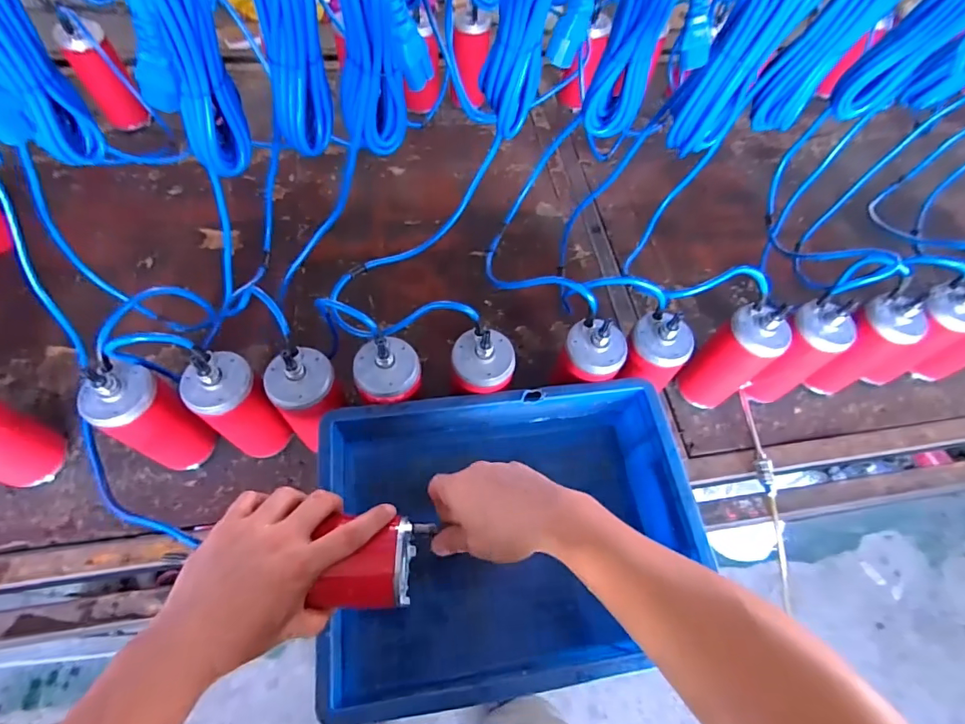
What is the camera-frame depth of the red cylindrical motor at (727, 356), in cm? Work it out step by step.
Opposite edges: (681, 396), (784, 313)
Physical span across the line of sight ~ 18.8 cm
Span in pixels = sqrt((784 - 681)**2 + (396 - 313)**2) = 132 px
Focal length ~ 480 px
Depth = focal length * physical span / span in pixels = 480 * 18.8 / 132 = 68.4 cm
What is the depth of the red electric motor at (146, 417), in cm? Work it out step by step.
Opposite edges: (83, 378), (213, 450)
Physical span across the line of sight ~ 18.1 cm
Span in pixels = sqrt((213 - 83)**2 + (450 - 378)**2) = 149 px
Depth = focal length * physical span / span in pixels = 480 * 18.1 / 149 = 58.3 cm
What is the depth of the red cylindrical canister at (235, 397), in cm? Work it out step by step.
Opposite edges: (190, 357), (291, 439)
Physical span across the line of sight ~ 16.1 cm
Span in pixels = sqrt((291 - 190)**2 + (439 - 357)**2) = 130 px
Depth = focal length * physical span / span in pixels = 480 * 16.1 / 130 = 59.4 cm
